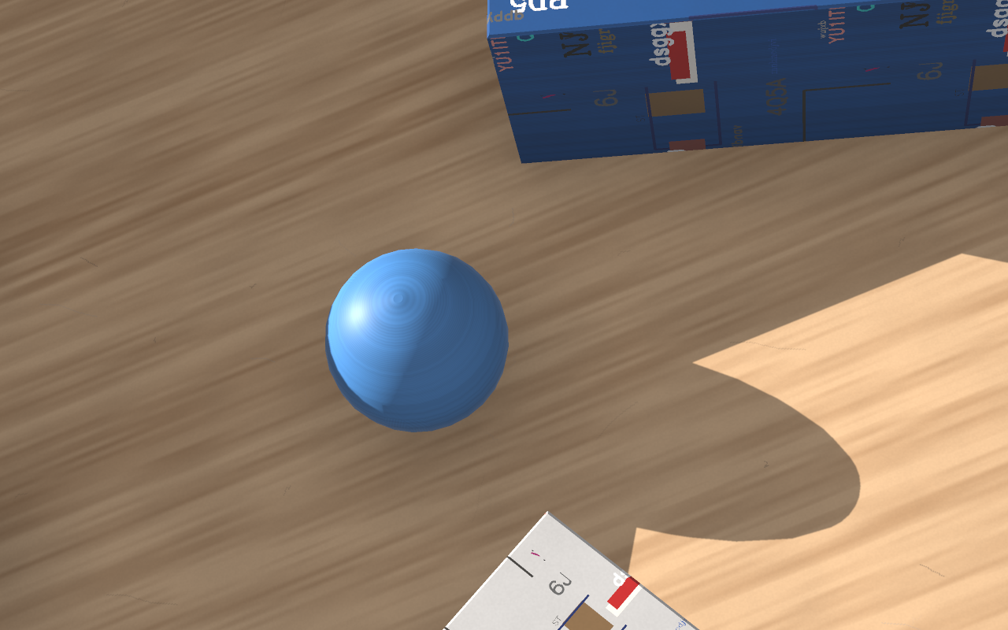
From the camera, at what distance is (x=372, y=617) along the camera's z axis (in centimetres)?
54.2

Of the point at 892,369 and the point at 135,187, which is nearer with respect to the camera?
the point at 892,369

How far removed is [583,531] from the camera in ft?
1.784

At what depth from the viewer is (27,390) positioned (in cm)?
59.6

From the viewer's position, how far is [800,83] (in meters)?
0.562

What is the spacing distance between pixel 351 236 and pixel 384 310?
8.5 cm

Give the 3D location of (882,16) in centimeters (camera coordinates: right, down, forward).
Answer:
(11.3, -8.9, 53.0)

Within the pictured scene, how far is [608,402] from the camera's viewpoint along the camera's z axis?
0.562 meters

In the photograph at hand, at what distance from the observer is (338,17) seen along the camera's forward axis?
0.647 metres

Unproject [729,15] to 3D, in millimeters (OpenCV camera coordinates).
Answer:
(67, -90, 531)

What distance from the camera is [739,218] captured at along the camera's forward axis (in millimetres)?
584

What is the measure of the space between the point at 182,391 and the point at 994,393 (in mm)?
260

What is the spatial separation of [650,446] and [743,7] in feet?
0.449

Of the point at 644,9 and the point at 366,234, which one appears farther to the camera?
the point at 366,234

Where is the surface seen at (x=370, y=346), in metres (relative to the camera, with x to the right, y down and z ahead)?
(-0.039, 0.009, 0.525)

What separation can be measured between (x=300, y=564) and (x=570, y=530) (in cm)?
12.1

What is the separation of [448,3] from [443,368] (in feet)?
0.571

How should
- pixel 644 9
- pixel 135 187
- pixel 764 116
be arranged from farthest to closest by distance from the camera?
1. pixel 135 187
2. pixel 764 116
3. pixel 644 9

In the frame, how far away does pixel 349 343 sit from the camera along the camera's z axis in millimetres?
529

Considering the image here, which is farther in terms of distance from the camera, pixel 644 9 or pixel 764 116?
pixel 764 116

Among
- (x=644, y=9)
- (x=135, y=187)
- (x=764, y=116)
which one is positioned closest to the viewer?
(x=644, y=9)

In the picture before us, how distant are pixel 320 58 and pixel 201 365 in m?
0.124

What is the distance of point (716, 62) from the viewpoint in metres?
0.552
